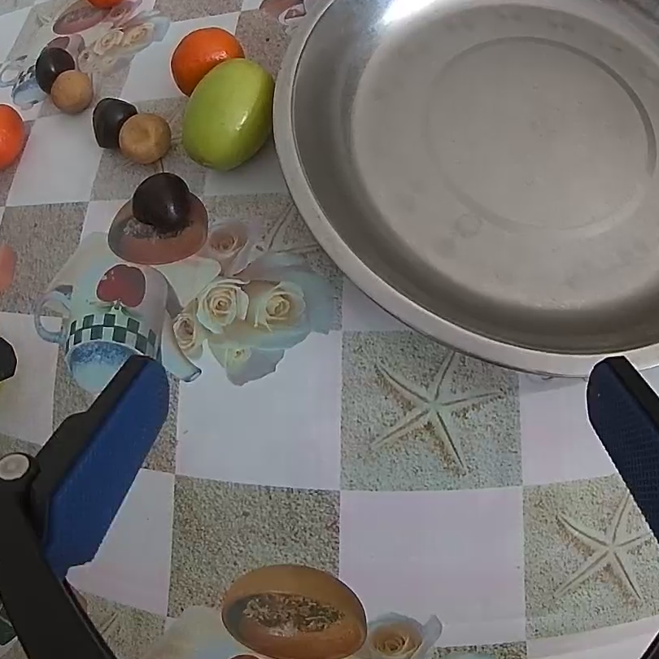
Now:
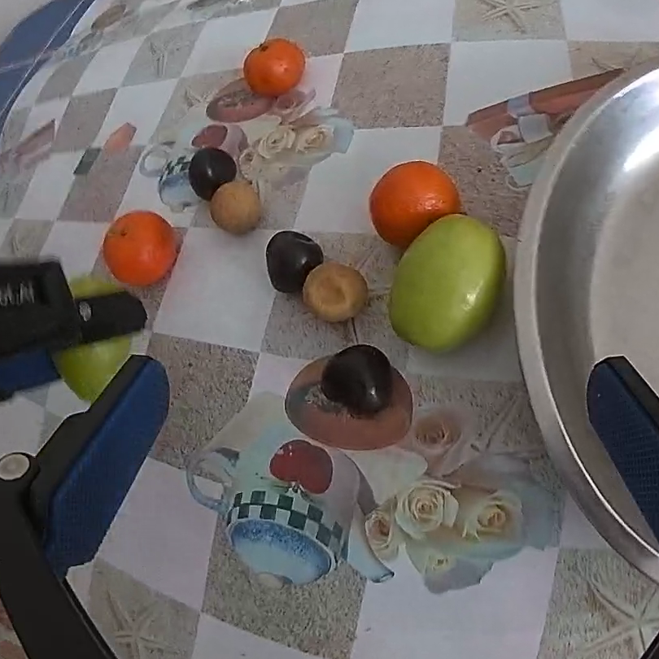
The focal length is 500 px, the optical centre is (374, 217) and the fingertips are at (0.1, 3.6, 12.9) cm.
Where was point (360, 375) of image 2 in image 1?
[161, 195]
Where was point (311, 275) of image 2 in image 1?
[125, 125]
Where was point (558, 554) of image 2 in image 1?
[342, 338]
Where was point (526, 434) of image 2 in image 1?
[302, 232]
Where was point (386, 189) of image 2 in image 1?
[183, 50]
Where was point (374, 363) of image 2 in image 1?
[173, 185]
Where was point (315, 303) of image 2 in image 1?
[127, 145]
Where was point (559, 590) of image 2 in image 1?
[348, 373]
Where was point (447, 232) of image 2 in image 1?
[223, 68]
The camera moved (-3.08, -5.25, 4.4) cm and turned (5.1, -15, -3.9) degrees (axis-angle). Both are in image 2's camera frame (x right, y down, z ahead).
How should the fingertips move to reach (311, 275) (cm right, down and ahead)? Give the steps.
Match in image 1: (125, 125)
Lens distortion: too large to triangulate
Depth ≈ 19.5 cm
Right of the camera = (x - centre x) * depth / focal length = (311 - 374) * 19.5 / 500 = -2.5 cm
Down from the camera = (y - centre y) * depth / focal length = (275 - 217) * 19.5 / 500 = 2.3 cm
Offset = (right, down, depth) - fingertips = (-2.5, 2.3, 19.5) - (0.1, 3.6, 12.9) = (-2.6, -1.3, 6.6) cm
Between the fingers? no
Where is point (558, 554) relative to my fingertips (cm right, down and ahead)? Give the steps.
Match in image 1: (342, 338)
Lens distortion: too large to triangulate
Depth ≈ 13.4 cm
Right of the camera ≈ 6.3 cm
Down from the camera ≈ 11.5 cm
Offset = (right, down, depth) - fingertips = (6.3, 11.5, 13.4) - (0.1, 3.6, 12.9) = (6.2, 7.9, 0.5) cm
Between the fingers? no
